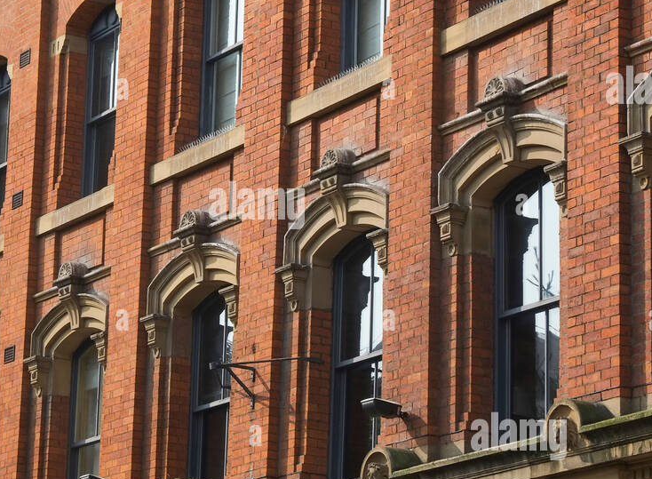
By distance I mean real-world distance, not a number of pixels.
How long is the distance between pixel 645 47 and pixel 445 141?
267cm

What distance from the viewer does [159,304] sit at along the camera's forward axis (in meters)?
23.1

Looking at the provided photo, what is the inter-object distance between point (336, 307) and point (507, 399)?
290 centimetres

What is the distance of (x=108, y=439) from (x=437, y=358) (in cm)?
573

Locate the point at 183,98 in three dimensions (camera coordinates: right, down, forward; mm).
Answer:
(-1639, -1624, 23699)

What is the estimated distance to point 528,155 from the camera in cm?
1854

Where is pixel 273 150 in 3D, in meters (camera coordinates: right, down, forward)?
(-0.55, -0.93, 21.64)

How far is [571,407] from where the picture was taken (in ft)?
55.1

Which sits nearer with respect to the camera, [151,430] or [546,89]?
[546,89]

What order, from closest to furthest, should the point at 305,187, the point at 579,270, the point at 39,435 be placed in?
the point at 579,270, the point at 305,187, the point at 39,435

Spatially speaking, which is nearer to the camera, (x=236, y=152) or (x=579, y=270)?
(x=579, y=270)

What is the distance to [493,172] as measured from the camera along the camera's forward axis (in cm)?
1888

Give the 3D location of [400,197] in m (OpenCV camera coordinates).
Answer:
(0.71, -0.40, 19.80)

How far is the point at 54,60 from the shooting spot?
26235 mm

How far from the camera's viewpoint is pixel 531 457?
17201 mm

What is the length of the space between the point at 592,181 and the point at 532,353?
1813 millimetres

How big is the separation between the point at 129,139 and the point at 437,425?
686 centimetres

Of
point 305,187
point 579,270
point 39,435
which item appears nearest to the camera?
point 579,270

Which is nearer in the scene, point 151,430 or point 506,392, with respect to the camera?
point 506,392

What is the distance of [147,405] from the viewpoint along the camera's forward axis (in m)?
23.1

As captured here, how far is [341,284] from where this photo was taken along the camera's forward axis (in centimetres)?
2103

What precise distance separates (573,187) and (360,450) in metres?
4.04

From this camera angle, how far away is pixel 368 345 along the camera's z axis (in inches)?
812
